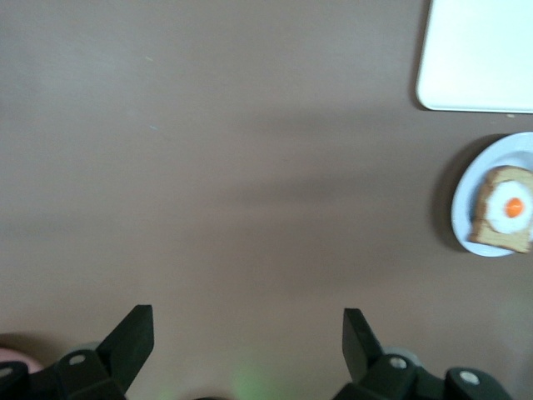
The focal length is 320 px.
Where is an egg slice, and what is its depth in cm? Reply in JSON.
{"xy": [510, 203], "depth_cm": 53.2}
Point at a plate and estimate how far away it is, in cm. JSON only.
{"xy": [511, 150], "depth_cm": 51.6}
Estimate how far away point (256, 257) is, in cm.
52.6
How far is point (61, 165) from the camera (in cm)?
42.9
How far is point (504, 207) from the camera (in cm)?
53.3
